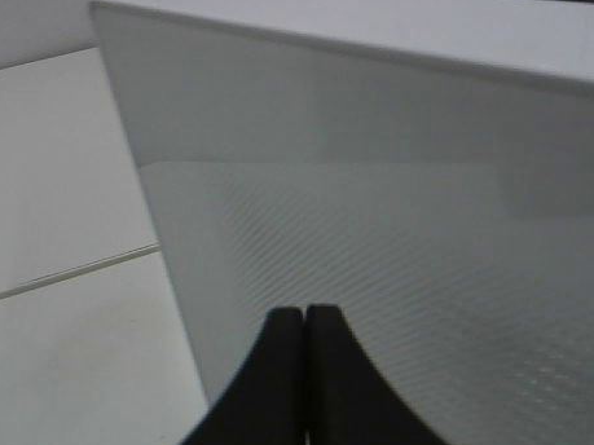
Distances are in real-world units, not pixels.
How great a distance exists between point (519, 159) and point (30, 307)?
474 millimetres

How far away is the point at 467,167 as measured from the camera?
0.13 metres

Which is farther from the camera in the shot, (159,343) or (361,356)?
(159,343)

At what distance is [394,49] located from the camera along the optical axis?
0.420 feet

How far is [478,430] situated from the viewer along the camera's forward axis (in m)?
0.18

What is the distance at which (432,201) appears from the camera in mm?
143

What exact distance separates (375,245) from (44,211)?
0.54 meters

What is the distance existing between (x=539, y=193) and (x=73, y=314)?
17.28 inches

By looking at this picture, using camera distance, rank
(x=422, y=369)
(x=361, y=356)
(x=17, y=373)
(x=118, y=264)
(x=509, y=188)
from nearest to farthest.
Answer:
(x=361, y=356) → (x=509, y=188) → (x=422, y=369) → (x=17, y=373) → (x=118, y=264)

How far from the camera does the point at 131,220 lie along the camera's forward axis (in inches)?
23.42

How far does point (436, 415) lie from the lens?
187mm

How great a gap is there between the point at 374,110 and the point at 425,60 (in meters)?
0.02

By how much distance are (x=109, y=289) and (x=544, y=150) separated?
1.478 ft

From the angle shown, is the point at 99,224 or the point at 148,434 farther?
the point at 99,224

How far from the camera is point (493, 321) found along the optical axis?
0.491ft

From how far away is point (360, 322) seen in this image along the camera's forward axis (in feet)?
0.62

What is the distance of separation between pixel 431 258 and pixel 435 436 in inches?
3.16

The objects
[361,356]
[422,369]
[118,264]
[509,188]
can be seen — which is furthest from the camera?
[118,264]

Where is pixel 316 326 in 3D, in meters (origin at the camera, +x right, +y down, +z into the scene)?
(0.003, 0.017, 0.108)

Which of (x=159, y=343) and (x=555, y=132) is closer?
(x=555, y=132)

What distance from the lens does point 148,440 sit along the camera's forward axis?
0.39 meters

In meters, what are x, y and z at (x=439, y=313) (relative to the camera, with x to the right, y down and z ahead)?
(0.036, 0.023, 0.162)

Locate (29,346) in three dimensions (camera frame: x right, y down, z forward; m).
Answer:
(-0.196, 0.090, 0.475)
